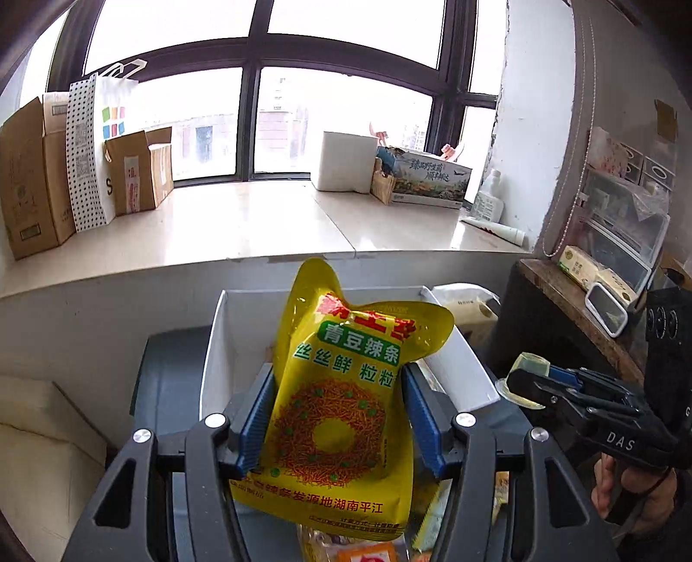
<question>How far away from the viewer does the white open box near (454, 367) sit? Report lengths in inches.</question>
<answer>~12.3 in</answer>
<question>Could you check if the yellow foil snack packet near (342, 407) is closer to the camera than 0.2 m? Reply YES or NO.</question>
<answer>YES</answer>
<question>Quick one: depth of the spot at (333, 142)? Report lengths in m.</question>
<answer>~0.633 m</answer>
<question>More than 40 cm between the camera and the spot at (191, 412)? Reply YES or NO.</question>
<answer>NO</answer>
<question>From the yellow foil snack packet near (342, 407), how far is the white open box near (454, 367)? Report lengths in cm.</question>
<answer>~26.1 cm</answer>
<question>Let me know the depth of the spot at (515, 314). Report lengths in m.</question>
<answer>~0.744 m</answer>
